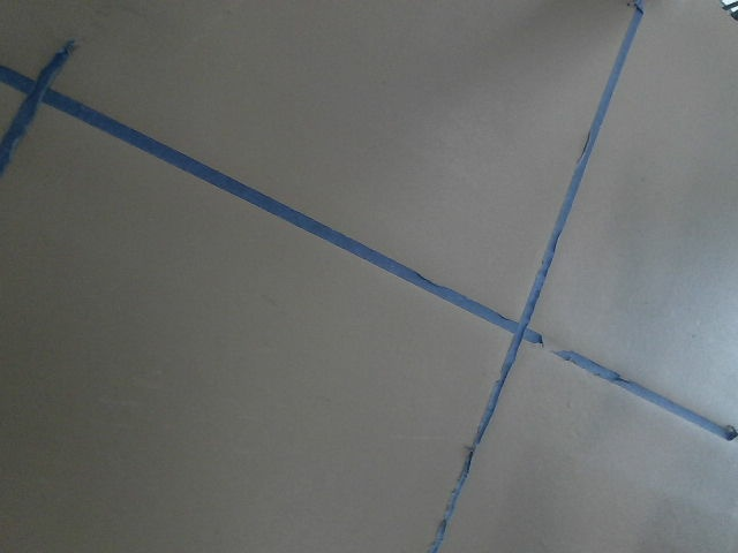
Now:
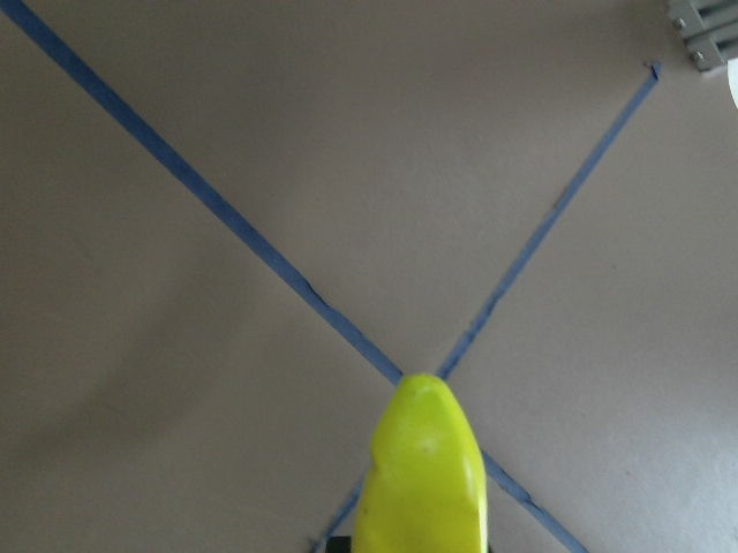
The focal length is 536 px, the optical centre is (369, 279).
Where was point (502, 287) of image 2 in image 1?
[558, 227]
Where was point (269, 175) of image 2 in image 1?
[371, 207]
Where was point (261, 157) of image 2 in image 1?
[362, 196]
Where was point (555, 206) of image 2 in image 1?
[583, 150]
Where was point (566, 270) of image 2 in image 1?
[605, 196]
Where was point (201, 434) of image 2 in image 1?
[381, 397]
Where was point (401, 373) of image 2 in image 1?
[500, 315]
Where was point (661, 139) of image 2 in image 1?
[658, 60]
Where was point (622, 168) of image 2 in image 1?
[630, 98]
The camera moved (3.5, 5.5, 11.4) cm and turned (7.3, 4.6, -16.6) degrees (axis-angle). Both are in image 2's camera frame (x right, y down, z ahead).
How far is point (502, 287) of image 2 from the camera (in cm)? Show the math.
Same point in image 1: (558, 227)
Lens distortion: small
Corrected for the turn = (558, 227) rotated by (-7.3, -4.6, 16.6) degrees = (509, 344)
Disparity in y = 344 - 287 = 57 px
Pixels from centre = 344 - 279 = 65 px
Depth = (focal length * move down - pixels from centre * move ahead) / disparity = (536 * 5.5 - 65 * 11.4) / 57 = (2948 - 741) / 57 = 2207 / 57 = 38.7 cm
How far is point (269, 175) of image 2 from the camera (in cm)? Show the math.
Same point in image 1: (371, 207)
Lens distortion: small
Corrected for the turn = (371, 207) rotated by (-7.3, -4.6, 16.6) degrees = (339, 272)
Disparity in y = 272 - 175 = 97 px
Pixels from centre = 272 - 279 = -7 px
Depth = (focal length * move down - pixels from centre * move ahead) / disparity = (536 * 5.5 - (-7) * 11.4) / 97 = (2948 - (-79.8)) / 97 = 3027.8 / 97 = 31.2 cm
